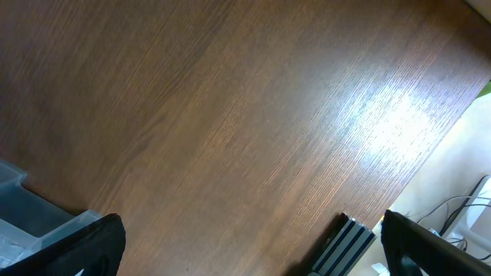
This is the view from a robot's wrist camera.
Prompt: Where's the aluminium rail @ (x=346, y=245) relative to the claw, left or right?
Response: Right.

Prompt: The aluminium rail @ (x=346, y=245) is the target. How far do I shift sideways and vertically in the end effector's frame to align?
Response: 16.7 cm right; 25.9 cm down.

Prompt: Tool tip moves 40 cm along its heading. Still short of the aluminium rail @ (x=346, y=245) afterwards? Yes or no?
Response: No.

